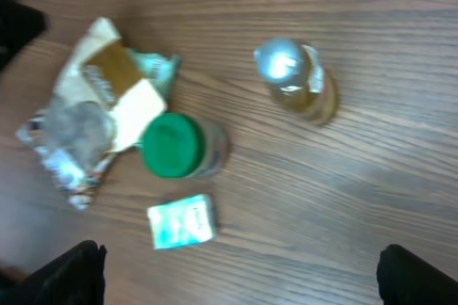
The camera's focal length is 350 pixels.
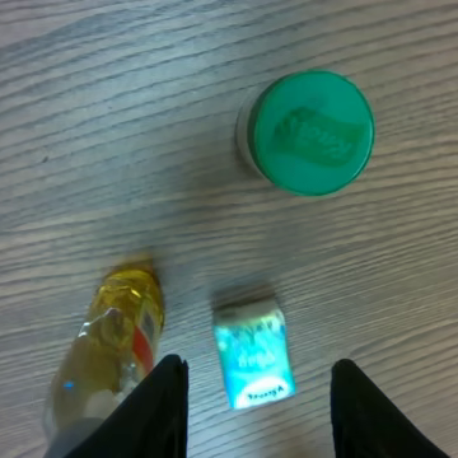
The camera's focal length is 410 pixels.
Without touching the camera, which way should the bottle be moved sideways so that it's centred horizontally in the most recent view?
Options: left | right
right
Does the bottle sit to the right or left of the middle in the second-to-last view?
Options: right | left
right
